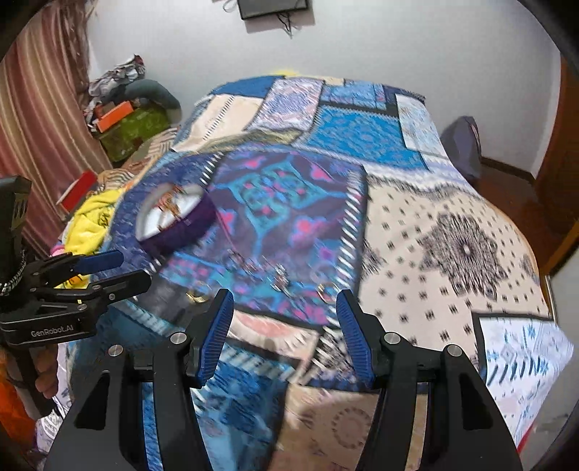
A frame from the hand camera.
[request] So how much further back is the point at 290,321 than the point at 272,379, then? Use millimetres. Tell me briefly.
[reply] Looks like 30 millimetres.
[request] In this image, which is closer: the point at 426,334 or the point at 296,296? Answer in a sentence.
[reply] The point at 426,334 is closer to the camera.
[request] Seen from the camera, which is farther off, the point at 416,90 or the point at 441,225? Answer in a sentence.
[reply] The farther one is the point at 416,90.
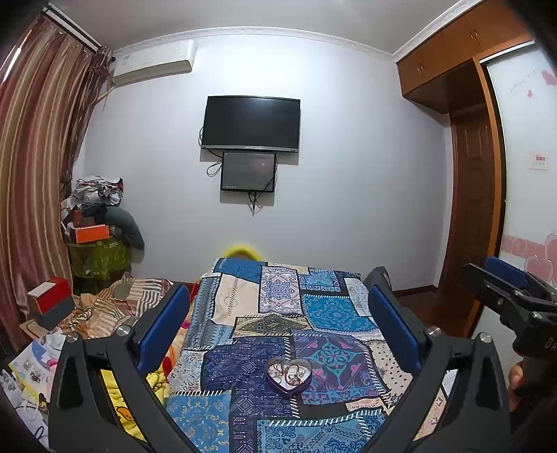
[request] In this image, which is closer: the point at 322,327 or the point at 125,162? Answer in a sentence.
[reply] The point at 322,327 is closer to the camera.
[request] Seen from the camera, which is farther off, the point at 214,257 or the point at 405,381? Answer in a sentence.
[reply] The farther one is the point at 214,257.
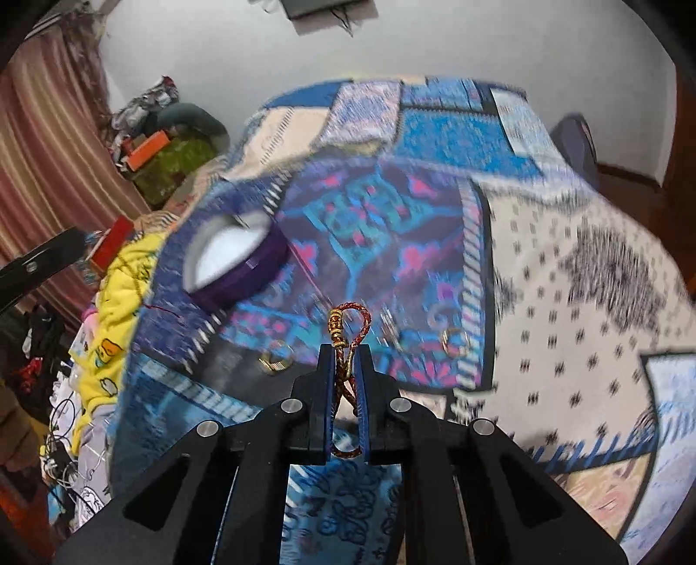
[request] In this image, which is closer: the point at 202,391 or the point at 416,497? Answer in a sentence.
[reply] The point at 416,497 is closer to the camera.
[request] Seen from the camera, which is farther off, the point at 286,242 or the point at 507,489? Answer in a sentence.
[reply] The farther one is the point at 286,242.
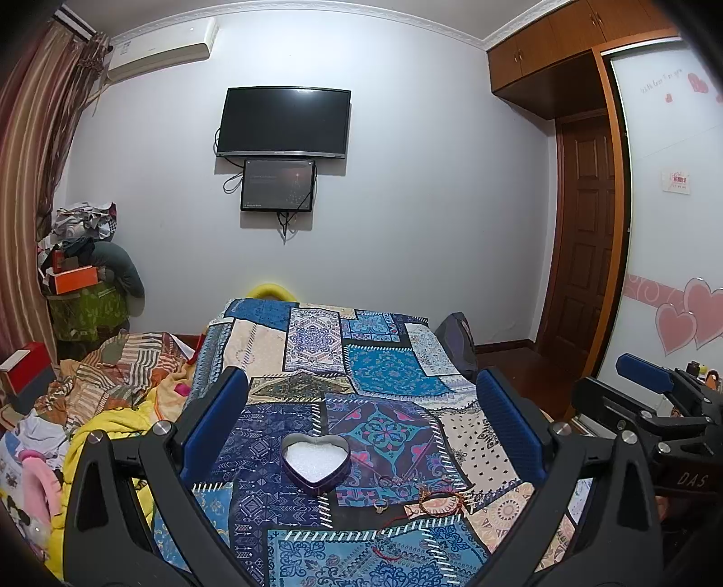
[request] In this image, which is closer: the point at 555,458 or the point at 343,280? Answer in a sentence.
[reply] The point at 555,458 is closer to the camera.
[request] Seen from the camera, which is farther off, the point at 457,224 or the point at 231,107? Answer in a sentence.
[reply] The farther one is the point at 457,224.
